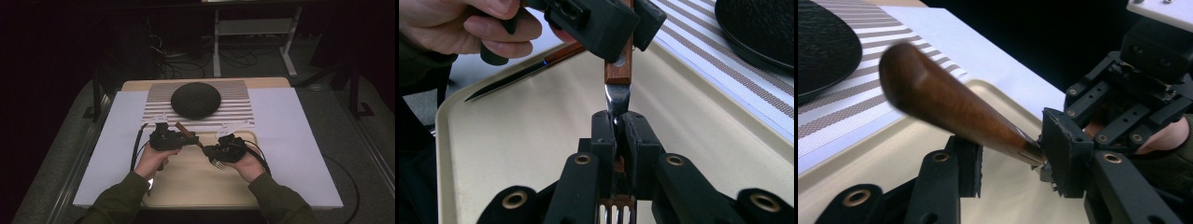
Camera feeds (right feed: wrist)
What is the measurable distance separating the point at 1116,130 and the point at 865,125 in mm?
215

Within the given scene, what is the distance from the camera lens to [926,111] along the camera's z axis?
50 mm

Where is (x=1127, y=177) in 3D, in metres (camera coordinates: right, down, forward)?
(0.039, 0.019, 0.060)

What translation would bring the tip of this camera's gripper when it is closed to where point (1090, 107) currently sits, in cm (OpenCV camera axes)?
(6.6, -1.1, 4.6)

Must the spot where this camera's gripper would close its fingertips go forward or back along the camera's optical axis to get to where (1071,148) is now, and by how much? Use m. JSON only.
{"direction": "back", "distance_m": 0.038}

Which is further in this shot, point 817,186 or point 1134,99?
point 1134,99

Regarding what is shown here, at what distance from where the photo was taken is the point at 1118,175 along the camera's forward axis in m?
0.06

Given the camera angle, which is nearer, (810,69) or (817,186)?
(817,186)

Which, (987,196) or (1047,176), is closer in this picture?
(1047,176)

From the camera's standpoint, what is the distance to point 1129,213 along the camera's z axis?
0.157 ft

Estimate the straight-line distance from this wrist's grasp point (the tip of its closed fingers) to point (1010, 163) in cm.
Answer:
14.5

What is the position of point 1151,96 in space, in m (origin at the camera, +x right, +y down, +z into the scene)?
(0.115, -0.012, 0.148)

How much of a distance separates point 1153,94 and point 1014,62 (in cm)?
37.9

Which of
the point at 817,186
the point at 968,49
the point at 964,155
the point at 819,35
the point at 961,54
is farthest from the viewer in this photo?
the point at 968,49

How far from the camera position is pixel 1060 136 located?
86mm

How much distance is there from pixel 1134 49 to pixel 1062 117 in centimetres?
10.3

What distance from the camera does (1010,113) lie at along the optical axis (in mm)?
328

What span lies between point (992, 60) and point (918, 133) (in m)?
0.28

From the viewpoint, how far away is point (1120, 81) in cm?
16.2

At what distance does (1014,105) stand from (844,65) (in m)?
0.23

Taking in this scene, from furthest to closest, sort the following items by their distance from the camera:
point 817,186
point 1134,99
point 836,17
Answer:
point 836,17
point 1134,99
point 817,186

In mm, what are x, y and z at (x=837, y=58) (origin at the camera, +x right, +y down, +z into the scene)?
(-167, -57, 212)

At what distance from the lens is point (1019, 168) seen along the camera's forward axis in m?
0.25

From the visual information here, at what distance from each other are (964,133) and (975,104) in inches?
0.41

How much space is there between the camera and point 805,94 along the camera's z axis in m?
0.16

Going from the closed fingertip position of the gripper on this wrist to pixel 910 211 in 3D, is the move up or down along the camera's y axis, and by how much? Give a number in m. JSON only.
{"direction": "down", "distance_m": 0.016}

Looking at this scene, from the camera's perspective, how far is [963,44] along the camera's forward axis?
1.420 feet
